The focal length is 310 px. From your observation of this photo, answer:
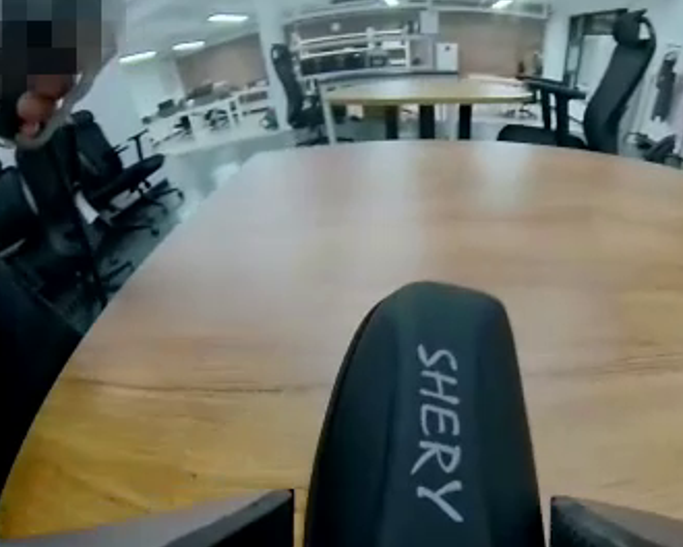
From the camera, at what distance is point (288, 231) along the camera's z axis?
318 millimetres

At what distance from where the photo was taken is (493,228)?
0.262 m

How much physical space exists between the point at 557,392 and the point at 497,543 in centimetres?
9.8

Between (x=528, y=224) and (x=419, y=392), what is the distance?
23.9 centimetres

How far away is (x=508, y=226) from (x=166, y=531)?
30.1 centimetres

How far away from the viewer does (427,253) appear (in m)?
0.246

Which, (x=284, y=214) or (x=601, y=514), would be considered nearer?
(x=601, y=514)

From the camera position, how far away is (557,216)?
0.878ft

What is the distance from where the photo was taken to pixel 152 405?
18.0 centimetres

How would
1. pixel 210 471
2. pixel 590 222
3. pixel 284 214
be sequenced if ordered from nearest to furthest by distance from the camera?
pixel 210 471, pixel 590 222, pixel 284 214

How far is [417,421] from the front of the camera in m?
0.088

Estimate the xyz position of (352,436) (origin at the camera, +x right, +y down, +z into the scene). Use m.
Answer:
(0.002, 0.053, 0.094)

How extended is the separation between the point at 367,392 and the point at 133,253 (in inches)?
107.06

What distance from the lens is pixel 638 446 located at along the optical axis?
9.1 centimetres

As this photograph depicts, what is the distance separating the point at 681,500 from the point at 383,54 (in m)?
4.698

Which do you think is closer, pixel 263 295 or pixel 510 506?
pixel 510 506

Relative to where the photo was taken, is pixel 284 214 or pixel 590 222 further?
pixel 284 214

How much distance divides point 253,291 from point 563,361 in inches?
8.75

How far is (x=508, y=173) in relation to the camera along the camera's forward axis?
14.51 inches

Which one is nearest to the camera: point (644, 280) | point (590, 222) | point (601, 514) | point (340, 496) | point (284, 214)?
point (601, 514)

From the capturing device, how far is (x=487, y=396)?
0.092m

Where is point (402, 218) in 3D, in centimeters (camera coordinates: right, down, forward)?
(5.6, -5.3, 29.8)

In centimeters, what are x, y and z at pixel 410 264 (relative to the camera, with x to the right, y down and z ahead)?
(5.2, -0.8, 23.8)
